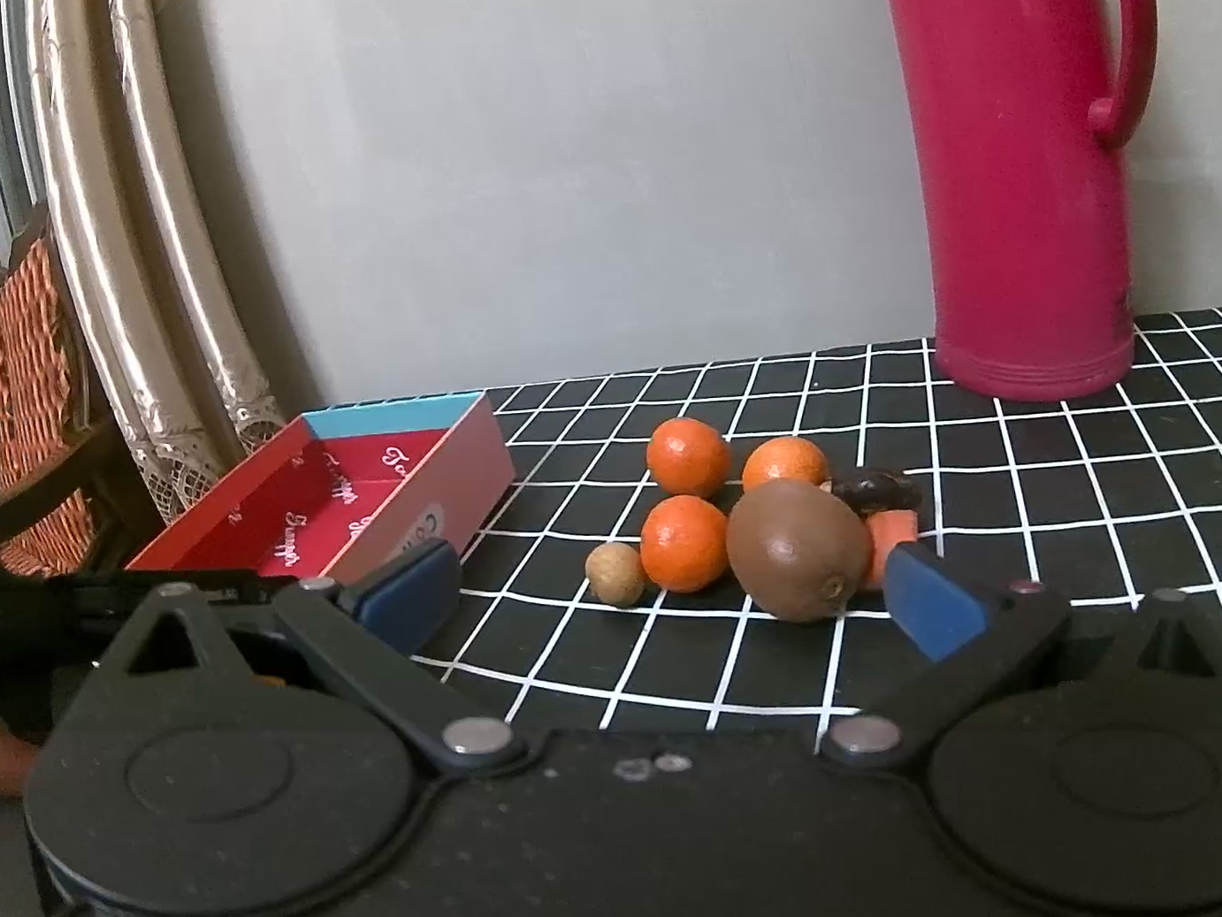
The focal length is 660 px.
Is the small tan fruit at (614,572) or the kiwi bigger in real life?
kiwi
Is the pink thermos to the right of the kiwi or to the left of it, in the image?
right
If someone slid the small tan fruit at (614,572) over to the pink thermos, would it travel up or down in the frame?
up
From the camera's view, to reach the pink thermos, which way must the small tan fruit at (614,572) travel horizontally?
right
Considering only the image's vertical axis, to reach the pink thermos, which way does the kiwi need to move?
up
If the robot picked up the dark fruit at (875,488), would it need to carry it left or right to reach the small tan fruit at (614,572)?
left
Image question: is the pink thermos up or down from the dark fruit at (875,488)?
up
